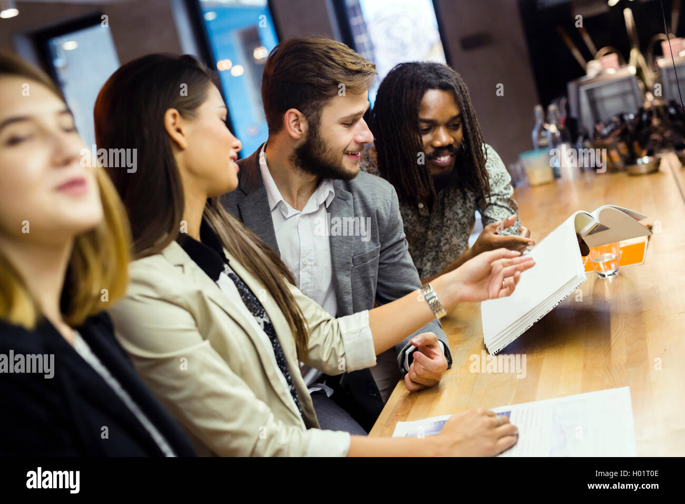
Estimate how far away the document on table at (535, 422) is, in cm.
76.1
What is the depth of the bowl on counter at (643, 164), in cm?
204.1
